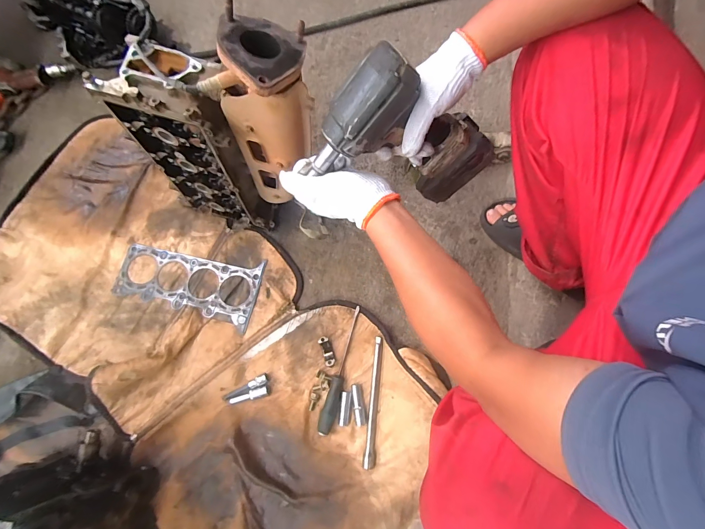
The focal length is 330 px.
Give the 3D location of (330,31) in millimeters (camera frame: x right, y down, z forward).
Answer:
(-62, -659, 923)

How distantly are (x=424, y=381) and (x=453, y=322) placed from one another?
37.4 centimetres

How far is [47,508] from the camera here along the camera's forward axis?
46.5cm

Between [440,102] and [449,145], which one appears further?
[449,145]

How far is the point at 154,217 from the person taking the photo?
0.771 m

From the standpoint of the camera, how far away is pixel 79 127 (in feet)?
2.801

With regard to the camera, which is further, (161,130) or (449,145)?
(161,130)

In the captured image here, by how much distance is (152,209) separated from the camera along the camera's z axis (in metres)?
0.781

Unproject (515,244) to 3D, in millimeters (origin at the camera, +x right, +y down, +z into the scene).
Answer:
(350, -43, 704)

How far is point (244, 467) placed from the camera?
2.062 ft

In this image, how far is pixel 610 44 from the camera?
33.1 centimetres

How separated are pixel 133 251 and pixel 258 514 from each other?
613 mm

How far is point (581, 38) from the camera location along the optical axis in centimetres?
33.9

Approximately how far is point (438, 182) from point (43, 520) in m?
0.752

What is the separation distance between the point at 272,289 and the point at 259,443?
31.0 cm

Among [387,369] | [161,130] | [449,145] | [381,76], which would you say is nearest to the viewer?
[381,76]

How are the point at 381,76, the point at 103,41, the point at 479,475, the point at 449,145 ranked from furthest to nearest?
the point at 103,41 > the point at 449,145 > the point at 381,76 > the point at 479,475

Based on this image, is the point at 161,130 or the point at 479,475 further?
the point at 161,130

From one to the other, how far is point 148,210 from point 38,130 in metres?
0.428

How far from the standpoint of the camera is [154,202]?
78.2 cm

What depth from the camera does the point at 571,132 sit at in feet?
1.238

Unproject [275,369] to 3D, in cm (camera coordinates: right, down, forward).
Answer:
(-16.2, 22.1, 68.8)

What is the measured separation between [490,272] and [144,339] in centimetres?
77.9
